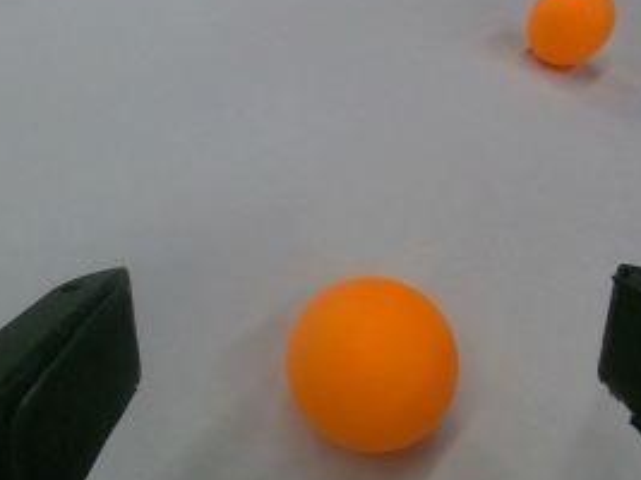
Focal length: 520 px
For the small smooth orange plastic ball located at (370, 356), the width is 3.8 centimeters.
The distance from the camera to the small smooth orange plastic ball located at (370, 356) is 10.8 centimeters.
